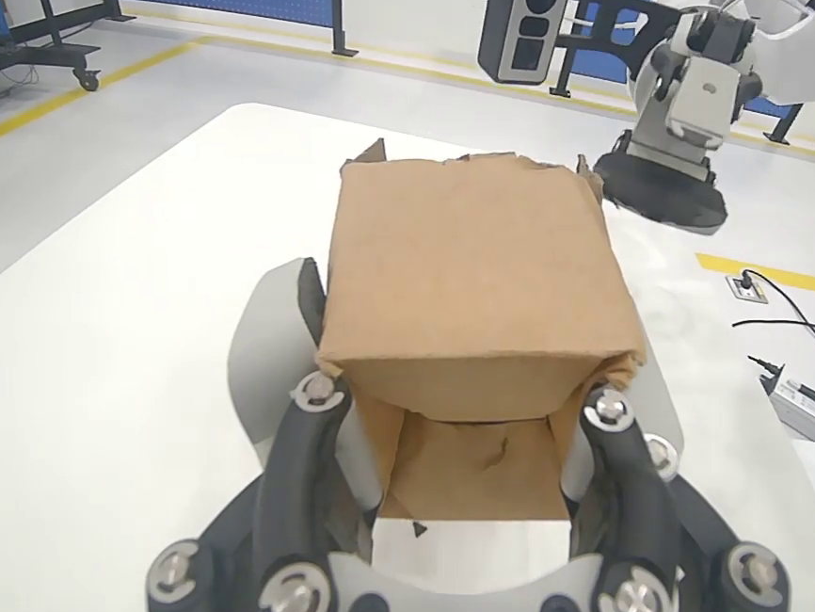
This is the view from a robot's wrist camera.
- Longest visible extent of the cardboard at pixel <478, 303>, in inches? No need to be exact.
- 4 in
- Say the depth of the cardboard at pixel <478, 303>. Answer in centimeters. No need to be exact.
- 11 cm
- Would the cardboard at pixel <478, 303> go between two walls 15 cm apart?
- yep
